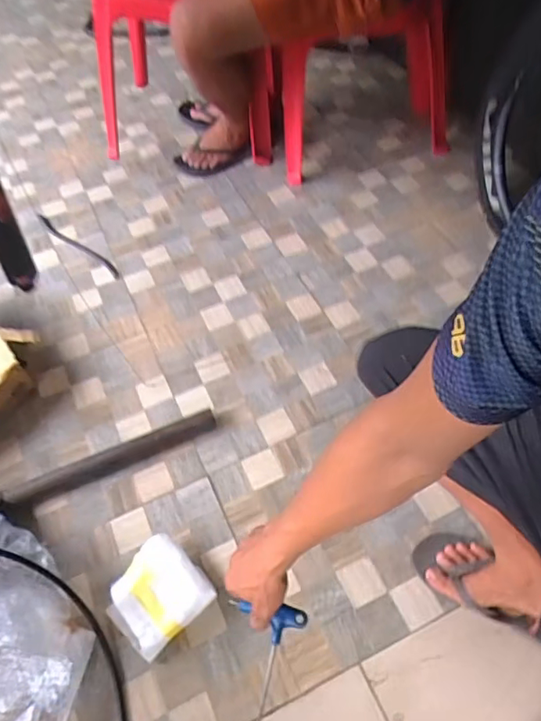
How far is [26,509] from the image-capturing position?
3.349 feet

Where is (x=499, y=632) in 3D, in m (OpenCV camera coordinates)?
(0.361, 0.429, 0.866)

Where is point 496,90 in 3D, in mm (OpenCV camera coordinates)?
(534, -638, 1262)

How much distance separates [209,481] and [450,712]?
53.7cm

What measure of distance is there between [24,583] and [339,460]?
26.05 inches

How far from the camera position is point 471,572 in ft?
2.91

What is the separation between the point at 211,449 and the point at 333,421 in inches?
9.99

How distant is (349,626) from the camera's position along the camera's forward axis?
89.2 cm

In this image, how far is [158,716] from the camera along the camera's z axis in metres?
0.84

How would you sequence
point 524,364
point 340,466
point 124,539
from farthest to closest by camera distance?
point 124,539, point 340,466, point 524,364

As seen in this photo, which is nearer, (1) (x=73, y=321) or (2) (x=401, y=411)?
(2) (x=401, y=411)

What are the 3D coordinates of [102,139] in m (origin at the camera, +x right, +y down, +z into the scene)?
(-0.550, -0.721, 1.730)

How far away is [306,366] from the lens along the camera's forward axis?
1.20 m

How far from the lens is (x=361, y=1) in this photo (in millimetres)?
1154

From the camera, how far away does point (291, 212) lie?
57.73 inches

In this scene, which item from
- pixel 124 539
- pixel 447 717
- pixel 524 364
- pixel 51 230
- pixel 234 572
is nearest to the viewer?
pixel 524 364

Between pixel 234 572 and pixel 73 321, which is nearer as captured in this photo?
pixel 234 572

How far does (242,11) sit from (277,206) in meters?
0.46

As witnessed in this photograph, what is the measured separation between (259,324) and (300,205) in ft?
1.40

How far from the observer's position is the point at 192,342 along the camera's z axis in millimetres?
1253

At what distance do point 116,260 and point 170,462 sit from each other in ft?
2.01

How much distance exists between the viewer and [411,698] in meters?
0.84

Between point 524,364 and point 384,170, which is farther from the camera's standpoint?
point 384,170
